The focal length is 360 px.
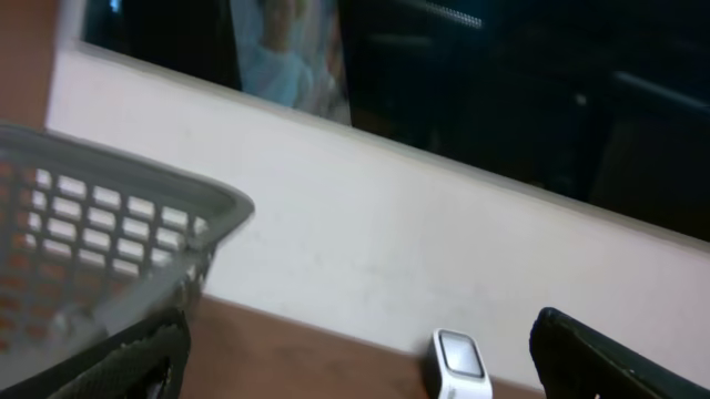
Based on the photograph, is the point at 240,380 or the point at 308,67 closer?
the point at 240,380

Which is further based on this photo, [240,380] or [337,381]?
[337,381]

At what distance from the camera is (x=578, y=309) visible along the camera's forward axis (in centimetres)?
67.7

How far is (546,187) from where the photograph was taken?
2.160 ft

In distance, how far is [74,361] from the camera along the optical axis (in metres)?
0.065

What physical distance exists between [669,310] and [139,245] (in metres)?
0.889

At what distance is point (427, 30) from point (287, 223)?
0.414 m

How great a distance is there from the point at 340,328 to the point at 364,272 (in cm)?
12.2

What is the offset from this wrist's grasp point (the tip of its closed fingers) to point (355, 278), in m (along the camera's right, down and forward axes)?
(-0.003, 0.112, 0.568)

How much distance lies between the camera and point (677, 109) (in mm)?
638

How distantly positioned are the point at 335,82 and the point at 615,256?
0.604 metres

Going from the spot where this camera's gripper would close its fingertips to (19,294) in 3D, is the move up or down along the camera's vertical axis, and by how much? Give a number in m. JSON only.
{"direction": "down", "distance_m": 0.065}

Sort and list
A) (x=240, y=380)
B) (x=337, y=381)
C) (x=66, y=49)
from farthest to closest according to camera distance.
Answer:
(x=66, y=49) > (x=337, y=381) > (x=240, y=380)

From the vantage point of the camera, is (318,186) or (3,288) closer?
(3,288)

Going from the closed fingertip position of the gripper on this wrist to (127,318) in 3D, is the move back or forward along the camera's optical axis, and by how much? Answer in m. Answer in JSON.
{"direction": "forward", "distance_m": 0.046}

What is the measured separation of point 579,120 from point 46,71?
915 mm

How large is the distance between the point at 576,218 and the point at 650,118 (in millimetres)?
222

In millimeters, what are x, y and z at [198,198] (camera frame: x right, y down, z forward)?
(-162, -1, 365)

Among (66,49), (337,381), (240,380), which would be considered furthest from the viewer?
(66,49)

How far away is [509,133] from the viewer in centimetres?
64.3

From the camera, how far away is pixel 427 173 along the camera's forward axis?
2.071ft

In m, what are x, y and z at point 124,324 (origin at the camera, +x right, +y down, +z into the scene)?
(-0.090, 0.048, 0.138)

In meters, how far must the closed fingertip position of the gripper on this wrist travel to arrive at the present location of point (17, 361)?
0.097

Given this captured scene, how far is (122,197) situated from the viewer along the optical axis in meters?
0.361

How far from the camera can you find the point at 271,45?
61.6 centimetres

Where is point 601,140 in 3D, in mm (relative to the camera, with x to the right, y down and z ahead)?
(441, -108, 646)

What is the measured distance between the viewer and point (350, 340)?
2.180 feet
